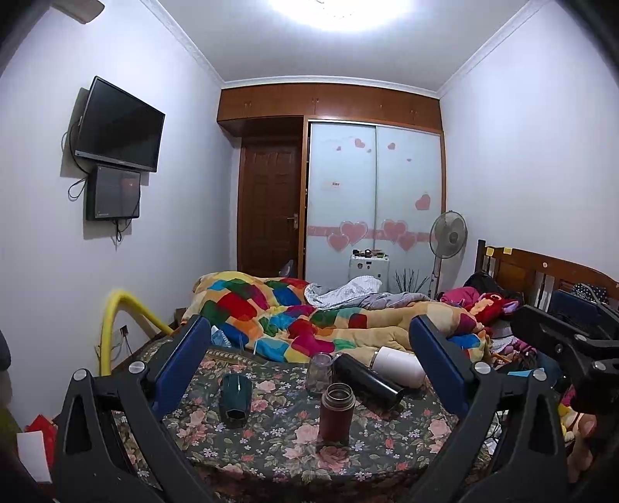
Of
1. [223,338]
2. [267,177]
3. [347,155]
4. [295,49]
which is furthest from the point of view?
[267,177]

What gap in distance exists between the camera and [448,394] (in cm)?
6.7

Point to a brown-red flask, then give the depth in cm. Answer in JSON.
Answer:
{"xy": [336, 412], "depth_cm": 32.7}

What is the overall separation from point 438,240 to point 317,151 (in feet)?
4.874

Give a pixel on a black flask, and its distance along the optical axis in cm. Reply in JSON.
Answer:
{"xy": [368, 381], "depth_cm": 45.9}

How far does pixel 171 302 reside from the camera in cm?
172.0

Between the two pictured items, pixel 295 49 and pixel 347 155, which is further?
pixel 347 155

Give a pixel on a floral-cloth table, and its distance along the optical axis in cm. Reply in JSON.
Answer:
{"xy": [271, 445], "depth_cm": 33.0}

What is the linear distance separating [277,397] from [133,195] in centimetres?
136.8

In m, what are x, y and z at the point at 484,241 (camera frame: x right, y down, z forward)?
(1.373, -0.065, 1.507)

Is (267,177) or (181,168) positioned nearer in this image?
(181,168)

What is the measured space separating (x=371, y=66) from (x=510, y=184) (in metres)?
1.736

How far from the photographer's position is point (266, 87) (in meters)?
2.223

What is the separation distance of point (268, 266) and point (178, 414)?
9.040ft

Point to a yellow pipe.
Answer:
(107, 329)

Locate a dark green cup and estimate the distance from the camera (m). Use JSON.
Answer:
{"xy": [235, 399], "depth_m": 0.391}

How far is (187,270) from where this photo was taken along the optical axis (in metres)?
2.000

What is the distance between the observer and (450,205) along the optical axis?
220.3 centimetres

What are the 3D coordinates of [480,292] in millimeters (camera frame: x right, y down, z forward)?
(1117, 280, 1253)

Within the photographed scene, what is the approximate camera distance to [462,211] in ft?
6.354

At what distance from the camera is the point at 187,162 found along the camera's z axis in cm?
186.6

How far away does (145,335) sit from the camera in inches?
52.35

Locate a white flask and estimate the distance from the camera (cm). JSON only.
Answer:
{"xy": [399, 370], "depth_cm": 48.0}
